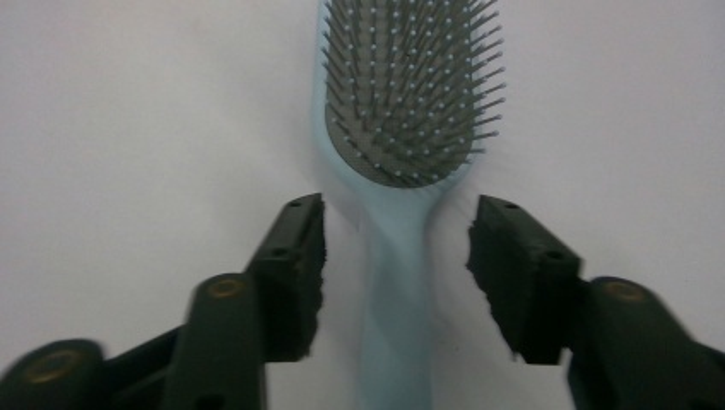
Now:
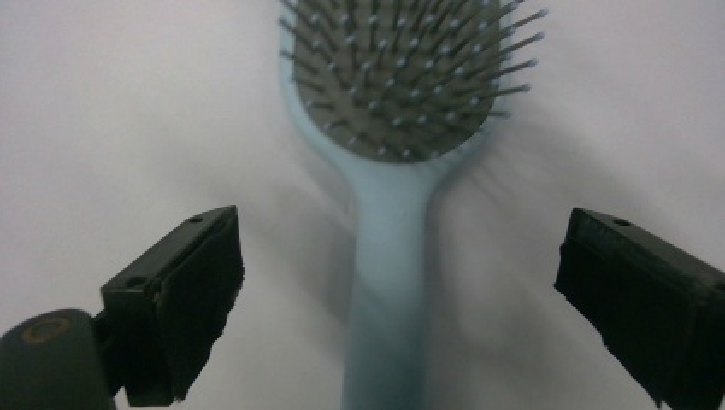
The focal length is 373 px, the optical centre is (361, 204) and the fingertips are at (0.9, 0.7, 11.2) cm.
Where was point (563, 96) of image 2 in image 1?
[521, 145]
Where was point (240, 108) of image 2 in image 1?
[273, 146]
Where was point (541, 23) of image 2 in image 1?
[502, 92]
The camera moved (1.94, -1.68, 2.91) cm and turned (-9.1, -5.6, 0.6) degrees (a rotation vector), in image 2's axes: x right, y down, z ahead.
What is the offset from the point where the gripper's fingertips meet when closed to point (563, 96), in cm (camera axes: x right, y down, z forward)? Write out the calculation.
Same point in image 1: (521, 145)
Lens distortion: small, but the point shifts too little to triangulate reliably
Estimated depth: about 13.2 cm
Right of the camera = (x - centre x) * depth / focal length = (563 - 361) * 13.2 / 373 = 7.1 cm
Down from the camera = (y - centre y) * depth / focal length = (96 - 204) * 13.2 / 373 = -3.8 cm
From the fingertips = (right, down, depth) - fingertips = (7.1, -3.8, 13.2) - (0.9, 0.7, 11.2) = (6.2, -4.5, 2.0) cm
Between the fingers? no
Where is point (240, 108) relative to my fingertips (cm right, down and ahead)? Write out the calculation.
Same point in image 1: (273, 146)
Lens distortion: small
With the camera's turn undone = (273, 146) rotated by (9.1, 5.6, -0.6) degrees = (307, 86)
Parallax in x = 307 - 240 = 67 px
Pixels from centre = 307 - 361 = -54 px
Depth = (focal length * move right - pixels from centre * move ahead) / parallax = (373 * 1.94 - (-54) * 2.91) / 67 = (723.62 - (-157.14)) / 67 = 880.76 / 67 = 13.1 cm
Right of the camera = (x - centre x) * depth / focal length = (240 - 361) * 13.1 / 373 = -4.2 cm
Down from the camera = (y - centre y) * depth / focal length = (108 - 204) * 13.1 / 373 = -3.4 cm
From the fingertips = (right, down, depth) - fingertips = (-4.2, -3.4, 13.1) - (0.9, 0.7, 11.2) = (-5.1, -4.1, 1.9) cm
Between the fingers? no
